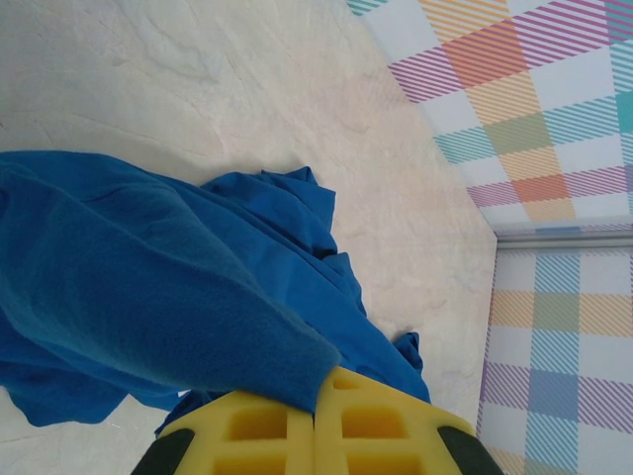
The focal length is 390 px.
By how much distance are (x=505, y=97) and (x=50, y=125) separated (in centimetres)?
57.6

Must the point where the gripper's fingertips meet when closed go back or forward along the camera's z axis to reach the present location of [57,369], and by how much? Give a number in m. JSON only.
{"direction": "forward", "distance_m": 0.122}

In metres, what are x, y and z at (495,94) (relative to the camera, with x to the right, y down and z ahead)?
(0.272, -0.213, 0.570)

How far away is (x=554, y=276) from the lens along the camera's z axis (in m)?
0.881

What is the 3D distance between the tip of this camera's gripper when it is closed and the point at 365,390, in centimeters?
2.1

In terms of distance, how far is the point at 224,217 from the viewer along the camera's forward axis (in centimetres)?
29.6

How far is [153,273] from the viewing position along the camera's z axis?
0.105m

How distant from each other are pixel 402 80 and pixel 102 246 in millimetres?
566

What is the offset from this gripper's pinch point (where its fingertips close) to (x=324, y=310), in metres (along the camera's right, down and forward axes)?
(0.012, 0.031, 0.269)

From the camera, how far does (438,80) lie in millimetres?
574

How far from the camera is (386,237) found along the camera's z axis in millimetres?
539

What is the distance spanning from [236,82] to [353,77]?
0.647 feet

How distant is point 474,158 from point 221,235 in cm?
58.2

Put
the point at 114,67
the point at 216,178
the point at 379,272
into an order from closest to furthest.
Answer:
the point at 114,67 < the point at 216,178 < the point at 379,272

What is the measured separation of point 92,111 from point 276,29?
0.217 meters

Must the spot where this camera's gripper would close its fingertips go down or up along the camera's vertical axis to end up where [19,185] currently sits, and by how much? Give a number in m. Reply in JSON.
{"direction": "up", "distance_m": 0.059}

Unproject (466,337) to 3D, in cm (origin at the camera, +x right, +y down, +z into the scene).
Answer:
(30.4, 19.4, 75.6)

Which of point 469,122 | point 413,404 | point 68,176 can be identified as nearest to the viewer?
point 413,404

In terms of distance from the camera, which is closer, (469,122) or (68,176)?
(68,176)

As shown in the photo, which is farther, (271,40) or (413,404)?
(271,40)

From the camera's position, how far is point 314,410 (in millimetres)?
68

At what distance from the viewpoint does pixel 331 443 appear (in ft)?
0.193

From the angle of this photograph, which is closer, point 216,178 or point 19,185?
point 19,185

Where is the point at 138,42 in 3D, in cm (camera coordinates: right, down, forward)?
(-12.7, -14.5, 28.4)

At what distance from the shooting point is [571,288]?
849 mm

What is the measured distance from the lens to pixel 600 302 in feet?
2.642

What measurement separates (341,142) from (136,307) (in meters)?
0.402
